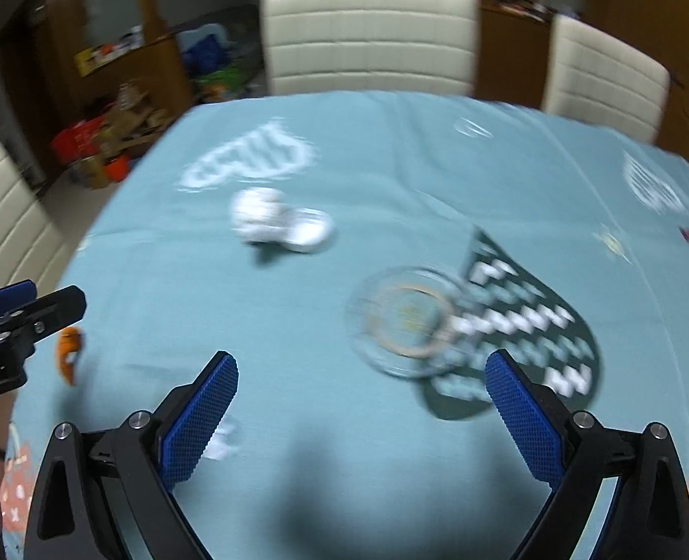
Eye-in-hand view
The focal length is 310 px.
1. Depth of the point at column 476, row 182 from the viewer (centimetres)? Roughly is fine.
Approximately 29 centimeters.
2. Distance between the point at column 357, row 257 and the point at column 316, row 185 please
I need it in centimetres. Roughly is fine.
Approximately 10 centimeters.
3. distance from camera to the point at column 316, row 185 (centimetres)? Roughly is fine.
Approximately 30 centimeters.
4. Distance of the point at column 200, row 71 from the lens (centimetres)? Roughly is fine.
Approximately 196 centimeters.
